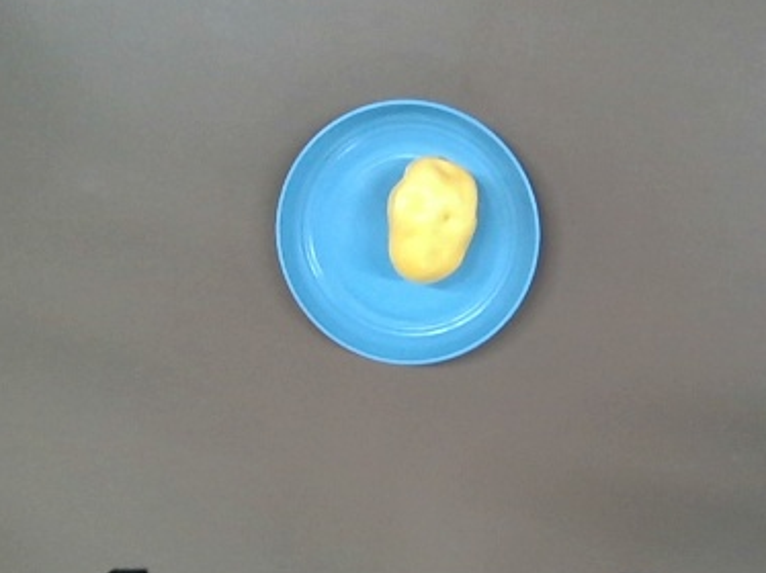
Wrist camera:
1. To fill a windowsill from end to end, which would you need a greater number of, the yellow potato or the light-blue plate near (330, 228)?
the yellow potato
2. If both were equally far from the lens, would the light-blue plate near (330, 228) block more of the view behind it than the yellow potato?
yes
